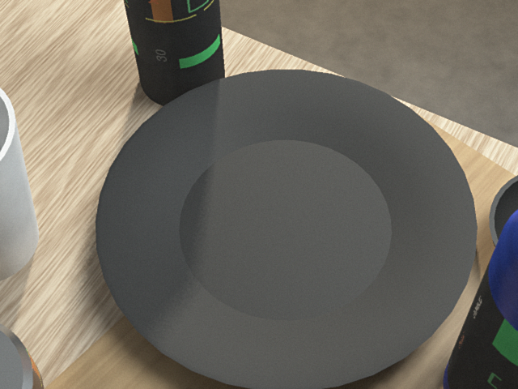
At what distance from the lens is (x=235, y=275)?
0.496m

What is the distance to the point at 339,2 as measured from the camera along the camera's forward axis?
185.3 cm

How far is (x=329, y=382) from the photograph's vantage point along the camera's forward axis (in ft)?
1.450

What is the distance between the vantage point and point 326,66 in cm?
174.8

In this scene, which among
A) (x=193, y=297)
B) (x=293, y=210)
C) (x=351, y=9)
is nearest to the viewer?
(x=193, y=297)

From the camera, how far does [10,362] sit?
0.435 m

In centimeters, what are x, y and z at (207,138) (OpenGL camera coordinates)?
(-3.3, 3.7, -54.8)

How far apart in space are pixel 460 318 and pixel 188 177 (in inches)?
7.39

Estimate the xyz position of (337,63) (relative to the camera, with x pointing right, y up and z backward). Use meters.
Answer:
(0.164, 0.271, -1.751)

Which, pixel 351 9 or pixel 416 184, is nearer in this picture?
pixel 416 184

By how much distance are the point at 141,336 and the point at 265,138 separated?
0.510ft

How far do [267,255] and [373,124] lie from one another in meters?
0.115

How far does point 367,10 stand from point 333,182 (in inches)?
54.10

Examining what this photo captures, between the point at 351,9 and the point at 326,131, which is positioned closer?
the point at 326,131

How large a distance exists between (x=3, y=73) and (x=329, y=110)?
235 millimetres

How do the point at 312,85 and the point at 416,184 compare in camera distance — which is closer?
the point at 416,184

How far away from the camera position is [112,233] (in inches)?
19.65

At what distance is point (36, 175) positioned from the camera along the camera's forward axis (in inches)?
21.61

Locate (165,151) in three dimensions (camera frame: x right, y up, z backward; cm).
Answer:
(-6.0, 2.7, -53.8)

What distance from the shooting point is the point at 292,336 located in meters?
0.469

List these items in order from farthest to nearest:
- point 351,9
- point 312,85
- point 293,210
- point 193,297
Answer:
point 351,9 → point 312,85 → point 293,210 → point 193,297

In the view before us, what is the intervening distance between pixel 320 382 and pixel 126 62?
281 mm

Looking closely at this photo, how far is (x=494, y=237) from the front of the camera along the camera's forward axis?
484 millimetres
